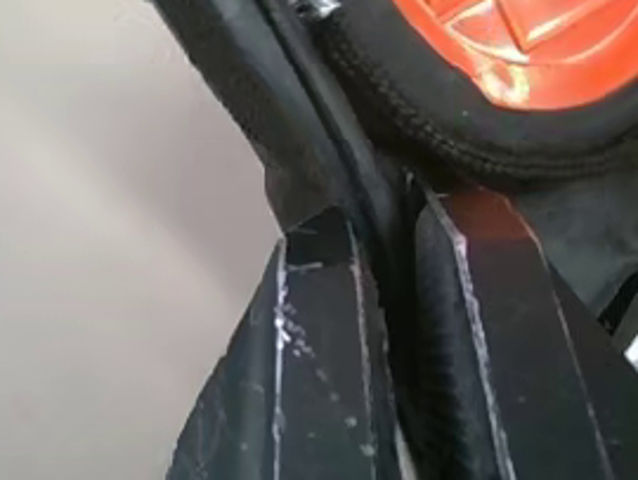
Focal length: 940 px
Q: Which one is farther, camera-wise: the point at (424, 55) or the point at (164, 282)?
A: the point at (164, 282)
Q: Which one is farther, camera-wise: the point at (386, 20) or the point at (589, 391)?
A: the point at (386, 20)
Q: Is the separation between the point at (542, 388) and the camera under 30 mm? Write 1 for yes and 0 for no.
A: 0
Q: Measure the point at (589, 391) to the point at (315, 303), straight line. Measure in mm.
A: approximately 21 mm
Q: Checking: how far is the point at (164, 282) from the point at (386, 20) (mm)?
A: approximately 100 mm
